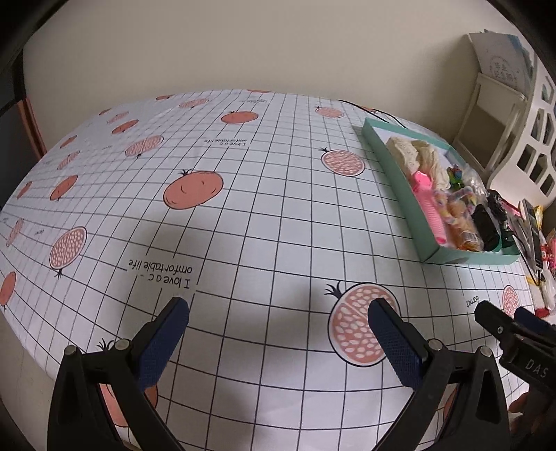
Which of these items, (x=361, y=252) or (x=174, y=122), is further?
(x=174, y=122)

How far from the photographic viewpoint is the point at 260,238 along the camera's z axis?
0.185 metres

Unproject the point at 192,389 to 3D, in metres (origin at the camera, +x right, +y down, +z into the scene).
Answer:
(-0.056, 0.101, 0.108)

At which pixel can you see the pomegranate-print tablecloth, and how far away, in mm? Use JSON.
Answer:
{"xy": [243, 214], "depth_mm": 201}

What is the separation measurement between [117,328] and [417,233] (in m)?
0.291

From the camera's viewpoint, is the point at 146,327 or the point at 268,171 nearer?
the point at 146,327

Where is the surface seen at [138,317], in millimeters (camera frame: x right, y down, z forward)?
(-108, 62, 132)

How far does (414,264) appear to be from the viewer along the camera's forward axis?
17.7 cm

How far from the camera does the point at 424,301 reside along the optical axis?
154mm

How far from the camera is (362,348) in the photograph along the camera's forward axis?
5.18 inches

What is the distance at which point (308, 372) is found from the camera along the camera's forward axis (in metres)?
0.122

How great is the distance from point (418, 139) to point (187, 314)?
48.1 cm

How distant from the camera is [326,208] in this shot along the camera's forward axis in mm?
213

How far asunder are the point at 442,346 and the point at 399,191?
217mm

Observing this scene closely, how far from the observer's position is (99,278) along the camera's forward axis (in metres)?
0.146

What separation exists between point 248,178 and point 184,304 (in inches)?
6.67

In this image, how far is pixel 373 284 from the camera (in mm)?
163

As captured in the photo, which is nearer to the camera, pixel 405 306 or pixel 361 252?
pixel 405 306
